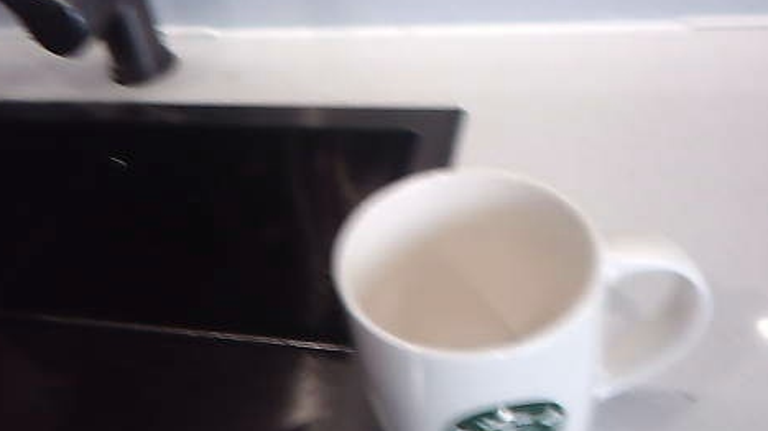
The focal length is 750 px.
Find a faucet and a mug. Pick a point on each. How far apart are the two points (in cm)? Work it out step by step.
Faucet: at (99, 0), depth ≈ 48.5 cm
Mug: at (476, 280), depth ≈ 28.6 cm
Offset in the image plane ≈ 26.8 cm
Depth offset = 48.5 − 28.6 = 19.9 cm
Total distance = √(offset in the image plane² + depth offset²) = √(26.8² + 19.9²) = 33.4 cm
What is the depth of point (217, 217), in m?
0.518
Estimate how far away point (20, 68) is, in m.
0.594
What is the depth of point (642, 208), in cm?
37.2
